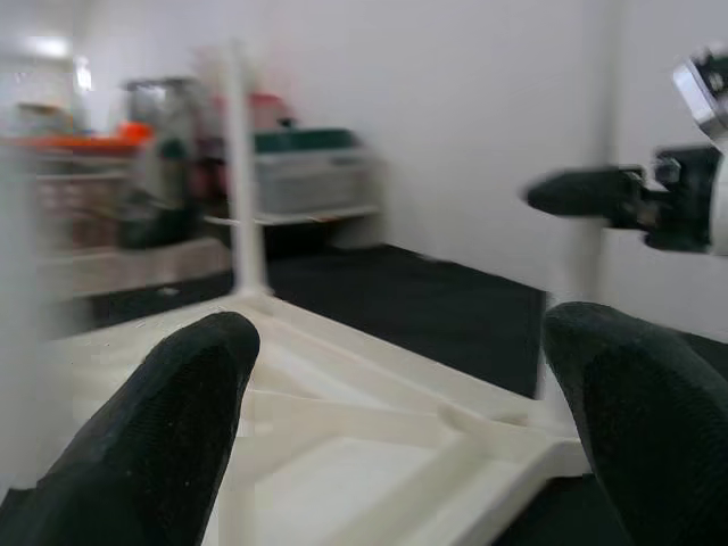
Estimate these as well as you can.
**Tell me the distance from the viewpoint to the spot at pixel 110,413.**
About 0.065 meters from the camera.

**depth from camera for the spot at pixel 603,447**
0.080 meters from the camera.

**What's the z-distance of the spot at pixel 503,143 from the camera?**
0.816 meters, roughly.

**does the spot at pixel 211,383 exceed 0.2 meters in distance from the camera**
nope

